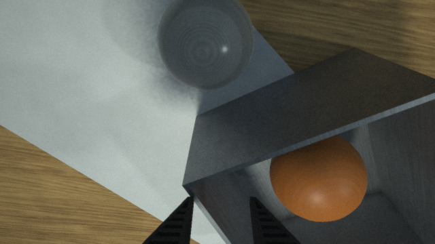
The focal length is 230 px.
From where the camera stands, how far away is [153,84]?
0.180 meters

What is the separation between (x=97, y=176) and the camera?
22.7 centimetres

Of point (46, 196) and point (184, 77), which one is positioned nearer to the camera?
point (184, 77)

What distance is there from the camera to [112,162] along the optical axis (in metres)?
0.218

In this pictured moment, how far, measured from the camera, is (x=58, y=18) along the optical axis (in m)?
0.158

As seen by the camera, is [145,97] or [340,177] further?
[145,97]

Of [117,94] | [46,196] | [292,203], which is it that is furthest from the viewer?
[46,196]

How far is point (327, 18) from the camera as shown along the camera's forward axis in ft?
0.515

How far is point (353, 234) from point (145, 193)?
0.656ft

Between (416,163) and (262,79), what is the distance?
0.364 feet

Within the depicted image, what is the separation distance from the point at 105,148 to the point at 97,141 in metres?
0.010

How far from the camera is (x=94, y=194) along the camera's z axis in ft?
0.792

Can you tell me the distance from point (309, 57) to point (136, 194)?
20.7 centimetres

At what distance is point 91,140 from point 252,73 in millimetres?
153

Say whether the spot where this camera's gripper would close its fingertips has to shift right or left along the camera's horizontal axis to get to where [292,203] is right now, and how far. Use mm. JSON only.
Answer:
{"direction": "right", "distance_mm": 48}

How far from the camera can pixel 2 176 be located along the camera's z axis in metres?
0.231

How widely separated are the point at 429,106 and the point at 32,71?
0.252m

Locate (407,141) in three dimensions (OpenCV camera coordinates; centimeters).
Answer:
(11.5, 1.2, 14.0)

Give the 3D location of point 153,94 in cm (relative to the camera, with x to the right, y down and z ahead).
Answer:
(-5.1, -2.2, 18.4)

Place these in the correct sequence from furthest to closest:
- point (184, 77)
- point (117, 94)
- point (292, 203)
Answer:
1. point (117, 94)
2. point (292, 203)
3. point (184, 77)

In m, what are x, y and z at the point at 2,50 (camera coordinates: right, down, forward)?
(-0.157, -0.052, 0.169)

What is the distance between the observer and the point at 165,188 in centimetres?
23.3

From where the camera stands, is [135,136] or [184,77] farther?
[135,136]

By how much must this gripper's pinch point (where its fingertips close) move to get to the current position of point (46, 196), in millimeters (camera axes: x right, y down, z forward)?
(-183, 36, 117)

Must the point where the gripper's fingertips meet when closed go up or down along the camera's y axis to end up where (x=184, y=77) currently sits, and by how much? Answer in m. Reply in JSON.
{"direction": "up", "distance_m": 0.067}

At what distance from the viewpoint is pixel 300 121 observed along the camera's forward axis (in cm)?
12.1

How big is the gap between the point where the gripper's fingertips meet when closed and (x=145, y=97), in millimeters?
105
